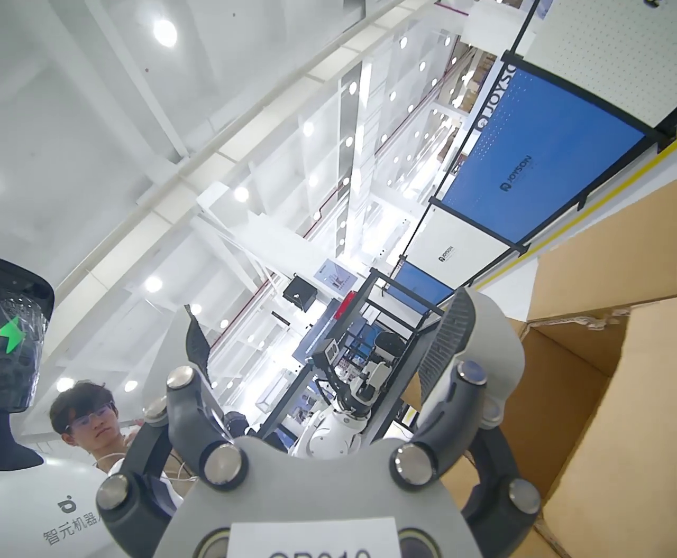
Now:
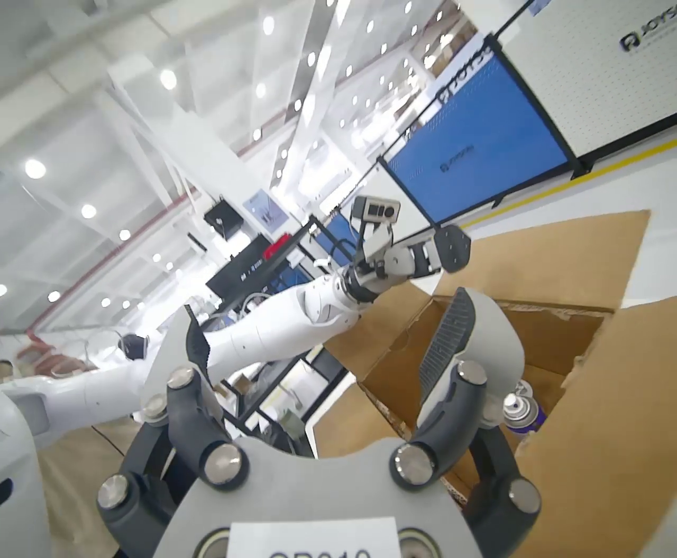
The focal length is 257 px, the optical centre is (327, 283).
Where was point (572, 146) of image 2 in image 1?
[643, 118]
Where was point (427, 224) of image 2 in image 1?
[506, 247]
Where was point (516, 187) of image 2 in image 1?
[598, 181]
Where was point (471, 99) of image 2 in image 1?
[510, 115]
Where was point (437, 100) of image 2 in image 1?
[474, 130]
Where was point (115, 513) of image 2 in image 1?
on the gripper
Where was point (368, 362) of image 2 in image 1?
hidden
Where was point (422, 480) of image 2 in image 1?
on the gripper
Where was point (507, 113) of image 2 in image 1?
[553, 113]
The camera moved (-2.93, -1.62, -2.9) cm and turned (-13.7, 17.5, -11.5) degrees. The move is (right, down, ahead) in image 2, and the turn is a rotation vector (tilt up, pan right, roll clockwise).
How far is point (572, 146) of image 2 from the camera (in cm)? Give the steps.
Match in image 1: (643, 118)
Lens distortion: too large to triangulate
Depth by eye ≈ 162.6 cm
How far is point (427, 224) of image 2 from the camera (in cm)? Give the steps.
Match in image 1: (506, 247)
Lens distortion: too large to triangulate
Depth by eye ≈ 278.1 cm
